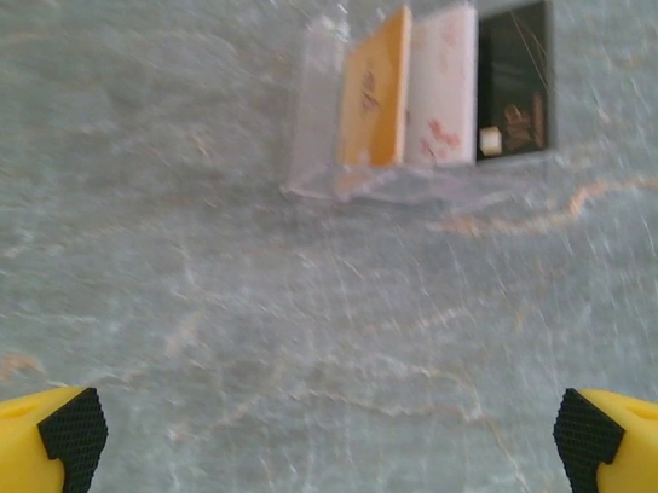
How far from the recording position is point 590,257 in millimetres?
283

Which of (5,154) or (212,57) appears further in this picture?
(212,57)

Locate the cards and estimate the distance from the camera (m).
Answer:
(443, 86), 0.229 m

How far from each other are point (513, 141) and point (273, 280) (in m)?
0.136

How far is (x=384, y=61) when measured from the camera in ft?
0.782

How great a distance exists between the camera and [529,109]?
220 millimetres

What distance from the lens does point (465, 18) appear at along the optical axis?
0.762 feet

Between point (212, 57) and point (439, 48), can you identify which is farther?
point (212, 57)

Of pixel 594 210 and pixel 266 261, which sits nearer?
pixel 266 261

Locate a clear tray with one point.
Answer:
[315,100]

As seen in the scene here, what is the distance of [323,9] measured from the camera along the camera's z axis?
29.0 centimetres

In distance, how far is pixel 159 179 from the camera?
9.86 inches

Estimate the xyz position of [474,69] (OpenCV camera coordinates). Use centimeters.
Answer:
(7.0, -8.5, 22.7)

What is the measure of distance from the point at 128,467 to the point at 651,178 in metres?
0.342

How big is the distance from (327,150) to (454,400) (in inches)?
5.99

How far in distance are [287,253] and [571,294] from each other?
165mm

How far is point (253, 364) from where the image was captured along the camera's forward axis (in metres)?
0.239

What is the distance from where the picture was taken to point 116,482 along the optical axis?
0.714 ft

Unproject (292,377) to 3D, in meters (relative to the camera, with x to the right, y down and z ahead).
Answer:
(-0.019, 0.066, 0.240)
